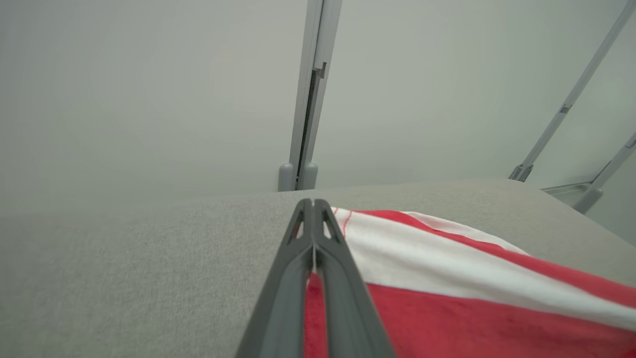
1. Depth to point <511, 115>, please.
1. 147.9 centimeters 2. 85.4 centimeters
2.
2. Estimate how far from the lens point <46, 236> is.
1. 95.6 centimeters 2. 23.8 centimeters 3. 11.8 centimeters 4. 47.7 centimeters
2.
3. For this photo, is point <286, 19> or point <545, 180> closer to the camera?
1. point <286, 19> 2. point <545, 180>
1.
